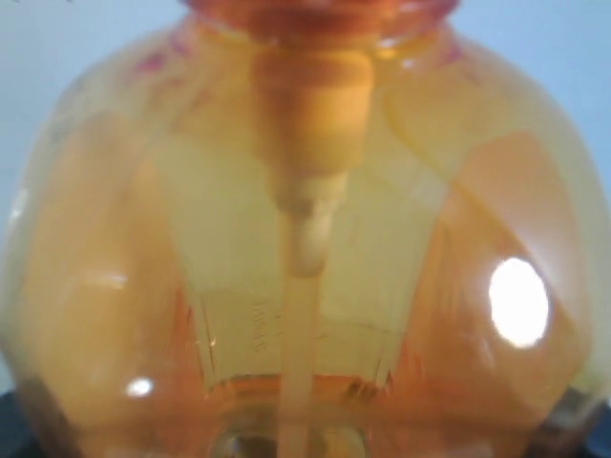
**distance from camera to pixel [608, 108]? (Unit: millimeters) Roughly is fine.**
433

**If you measured straight from pixel [608, 108] to pixel [609, 169] with a ruler, what would you get? (Unit: millimeters) Roughly is fine.**
63

**What's the depth to pixel [609, 169]? (Unit: millimeters) Roughly is fine.**
461

